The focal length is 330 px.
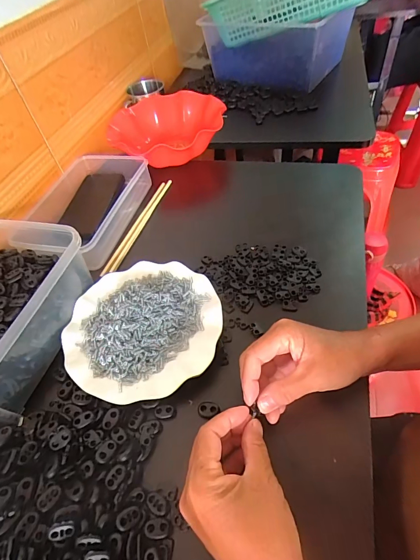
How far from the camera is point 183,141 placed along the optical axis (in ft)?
2.31

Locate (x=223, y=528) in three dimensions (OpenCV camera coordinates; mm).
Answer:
(9, 164, 218)

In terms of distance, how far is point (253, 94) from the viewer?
77.1 centimetres

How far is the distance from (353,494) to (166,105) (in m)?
0.76

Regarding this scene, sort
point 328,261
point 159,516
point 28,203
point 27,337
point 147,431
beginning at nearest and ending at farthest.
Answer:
point 159,516 < point 147,431 < point 27,337 < point 328,261 < point 28,203

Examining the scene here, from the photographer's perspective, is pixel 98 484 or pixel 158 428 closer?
pixel 98 484

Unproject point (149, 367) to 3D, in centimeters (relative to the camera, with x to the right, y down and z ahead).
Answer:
(-6.6, 9.6, 36.1)

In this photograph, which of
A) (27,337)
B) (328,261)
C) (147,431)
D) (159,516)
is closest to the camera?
(159,516)

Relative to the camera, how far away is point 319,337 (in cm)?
30.1

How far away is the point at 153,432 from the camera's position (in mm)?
322

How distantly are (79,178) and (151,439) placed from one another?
1.664 ft

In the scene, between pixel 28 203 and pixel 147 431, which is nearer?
pixel 147 431

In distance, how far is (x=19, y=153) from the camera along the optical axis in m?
0.50

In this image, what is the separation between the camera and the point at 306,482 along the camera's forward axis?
401 mm

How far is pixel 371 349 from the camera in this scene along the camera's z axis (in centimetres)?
29.8

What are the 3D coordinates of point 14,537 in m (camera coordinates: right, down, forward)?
(-0.150, 0.198, 0.253)

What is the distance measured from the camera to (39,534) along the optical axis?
0.857ft

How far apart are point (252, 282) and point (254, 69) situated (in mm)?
622

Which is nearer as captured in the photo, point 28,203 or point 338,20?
point 28,203

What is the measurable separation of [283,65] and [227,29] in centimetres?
15.0

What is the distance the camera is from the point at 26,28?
0.49 metres

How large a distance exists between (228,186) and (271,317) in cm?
31.4

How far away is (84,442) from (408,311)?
31.95 inches
